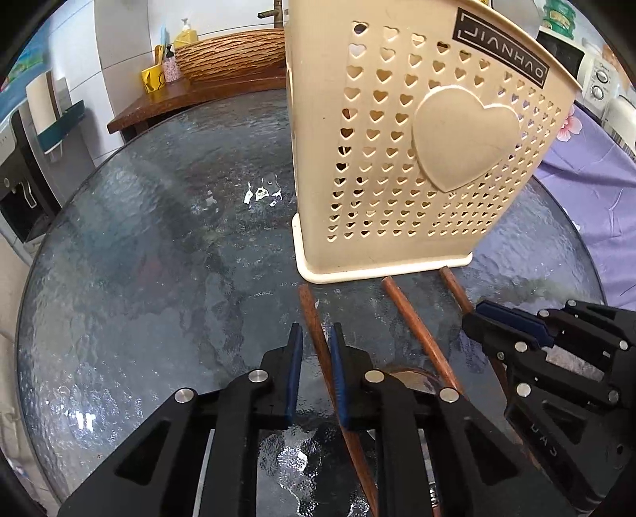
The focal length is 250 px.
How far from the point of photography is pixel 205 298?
0.143 m

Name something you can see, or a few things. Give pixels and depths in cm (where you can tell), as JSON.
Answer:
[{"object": "glass table", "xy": [139, 259]}, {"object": "cream utensil basket", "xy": [417, 159], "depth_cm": 8.2}]

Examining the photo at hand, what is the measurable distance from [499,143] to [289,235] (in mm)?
144

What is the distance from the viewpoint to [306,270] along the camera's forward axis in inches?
5.89

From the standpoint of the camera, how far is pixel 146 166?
0.236m

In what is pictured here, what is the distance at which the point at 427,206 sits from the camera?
108 mm

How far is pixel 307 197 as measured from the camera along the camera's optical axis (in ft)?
0.323

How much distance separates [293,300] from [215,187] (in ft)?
0.455

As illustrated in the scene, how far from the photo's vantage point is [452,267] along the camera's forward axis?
162mm

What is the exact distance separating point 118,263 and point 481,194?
261 millimetres

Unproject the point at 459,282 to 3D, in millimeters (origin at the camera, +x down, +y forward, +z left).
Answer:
(11, 156, -103)

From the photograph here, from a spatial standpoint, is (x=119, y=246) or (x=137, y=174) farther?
(x=137, y=174)

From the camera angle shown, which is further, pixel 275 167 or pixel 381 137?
pixel 275 167

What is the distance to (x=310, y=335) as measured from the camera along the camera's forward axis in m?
0.133

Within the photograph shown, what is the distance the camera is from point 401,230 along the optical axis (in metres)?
0.123

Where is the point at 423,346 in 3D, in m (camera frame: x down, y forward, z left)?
(0.046, 0.128, -0.062)

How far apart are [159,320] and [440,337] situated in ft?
0.585

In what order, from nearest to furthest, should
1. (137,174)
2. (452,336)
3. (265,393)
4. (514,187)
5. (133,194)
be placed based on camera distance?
(265,393)
(514,187)
(452,336)
(133,194)
(137,174)
